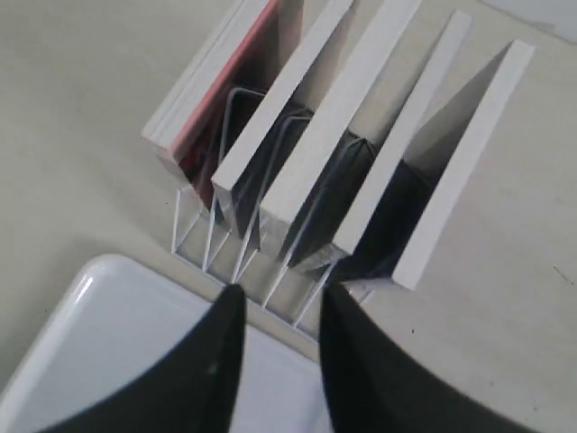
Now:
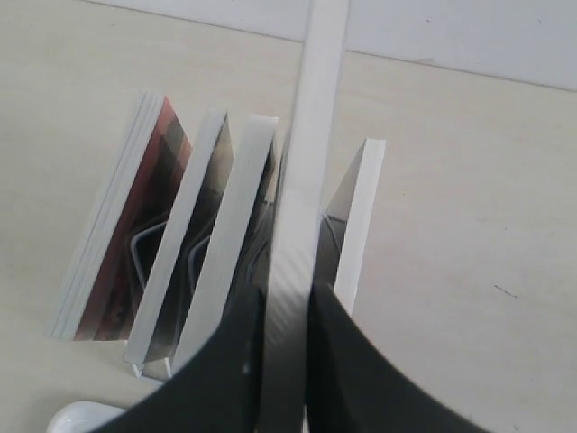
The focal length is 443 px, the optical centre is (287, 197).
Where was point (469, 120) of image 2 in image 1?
[575, 97]
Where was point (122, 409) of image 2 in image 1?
[159, 276]
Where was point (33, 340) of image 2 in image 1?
[86, 188]
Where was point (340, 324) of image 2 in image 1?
on the gripper
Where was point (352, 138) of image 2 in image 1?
[447, 83]
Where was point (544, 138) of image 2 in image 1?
out of view
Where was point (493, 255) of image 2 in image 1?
[561, 238]
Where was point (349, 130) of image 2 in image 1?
[446, 74]
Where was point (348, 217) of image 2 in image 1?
[472, 113]
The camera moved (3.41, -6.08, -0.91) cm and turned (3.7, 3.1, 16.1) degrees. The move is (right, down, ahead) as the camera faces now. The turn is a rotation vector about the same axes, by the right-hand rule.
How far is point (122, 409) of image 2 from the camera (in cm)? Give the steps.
Match in image 1: (159, 276)
Lens distortion: small
With the camera's turn undone = (159, 276) rotated by (-3.7, -3.1, -16.1) degrees = (163, 344)
Shift in y = 344 - 409 = -65 px
Pixels from centre = 344 - 197 = 147 px
Depth = (focal length × move down - pixels from centre × move ahead) / shift = (443 × (-6.08) - 147 × (-0.91)) / (-65) = (-2693.44 - (-133.77)) / (-65) = -2559.67 / (-65) = 39.4 cm
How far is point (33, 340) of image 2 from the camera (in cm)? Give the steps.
Match in image 1: (86, 188)
Lens distortion: small
With the camera's turn undone = (86, 188) rotated by (-3.7, -3.1, -16.1) degrees = (65, 278)
Shift in y = 278 - 340 = -62 px
Pixels from centre = 278 - 197 = 81 px
Depth = (focal length × move down - pixels from centre × move ahead) / shift = (443 × (-6.08) - 81 × (-0.91)) / (-62) = (-2693.44 - (-73.71)) / (-62) = -2619.73 / (-62) = 42.3 cm
